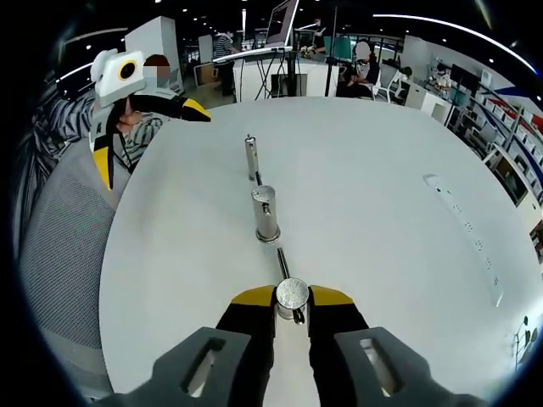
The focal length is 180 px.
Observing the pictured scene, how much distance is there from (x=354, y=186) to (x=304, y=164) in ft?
0.281

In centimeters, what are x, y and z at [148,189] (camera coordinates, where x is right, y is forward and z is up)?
(-23.2, 24.7, 3.1)

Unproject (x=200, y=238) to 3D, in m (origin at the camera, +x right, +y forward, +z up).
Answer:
(-0.096, 0.192, -0.036)

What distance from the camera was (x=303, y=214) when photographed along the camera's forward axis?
0.215 metres

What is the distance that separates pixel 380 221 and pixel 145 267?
11.83 inches

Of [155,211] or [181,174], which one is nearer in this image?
[155,211]

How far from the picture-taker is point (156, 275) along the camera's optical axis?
15.9 cm

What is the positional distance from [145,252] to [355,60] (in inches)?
81.24

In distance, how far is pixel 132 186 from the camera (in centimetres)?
25.4

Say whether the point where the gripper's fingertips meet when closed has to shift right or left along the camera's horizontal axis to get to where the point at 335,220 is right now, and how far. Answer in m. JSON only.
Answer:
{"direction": "right", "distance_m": 0.059}

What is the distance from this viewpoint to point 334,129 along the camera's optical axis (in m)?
0.361

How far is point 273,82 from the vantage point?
1.894 m

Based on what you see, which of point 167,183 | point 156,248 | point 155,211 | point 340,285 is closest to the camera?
point 340,285

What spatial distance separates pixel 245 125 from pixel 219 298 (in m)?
0.349

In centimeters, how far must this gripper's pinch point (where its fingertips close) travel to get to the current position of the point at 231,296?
6.5

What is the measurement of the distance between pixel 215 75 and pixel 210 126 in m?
4.592

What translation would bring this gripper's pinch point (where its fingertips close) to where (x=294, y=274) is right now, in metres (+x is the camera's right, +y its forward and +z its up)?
(0.008, 0.043, -0.004)

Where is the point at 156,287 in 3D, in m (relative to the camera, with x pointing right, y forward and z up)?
(-0.142, 0.150, -0.089)

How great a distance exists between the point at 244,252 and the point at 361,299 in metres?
0.129

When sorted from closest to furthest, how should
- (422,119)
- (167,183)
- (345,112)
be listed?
(167,183) < (345,112) < (422,119)

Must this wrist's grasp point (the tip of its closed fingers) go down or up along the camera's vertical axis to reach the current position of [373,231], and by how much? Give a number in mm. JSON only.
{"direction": "up", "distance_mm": 33}

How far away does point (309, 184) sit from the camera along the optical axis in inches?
9.73

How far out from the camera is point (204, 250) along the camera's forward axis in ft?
0.600

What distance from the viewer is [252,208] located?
0.221 metres

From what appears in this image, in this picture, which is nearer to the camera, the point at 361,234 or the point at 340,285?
the point at 340,285

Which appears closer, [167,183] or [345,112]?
[167,183]

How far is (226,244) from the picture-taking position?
189 mm
